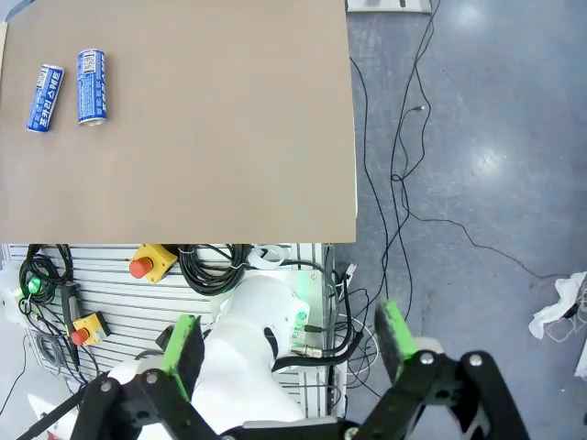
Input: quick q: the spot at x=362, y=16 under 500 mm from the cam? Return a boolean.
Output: false
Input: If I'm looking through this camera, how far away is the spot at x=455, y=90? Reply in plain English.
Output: Depth: 1182 mm.
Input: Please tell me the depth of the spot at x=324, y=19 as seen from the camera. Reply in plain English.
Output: Around 420 mm.
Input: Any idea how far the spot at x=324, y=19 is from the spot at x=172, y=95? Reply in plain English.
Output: Roughly 262 mm in a straight line.
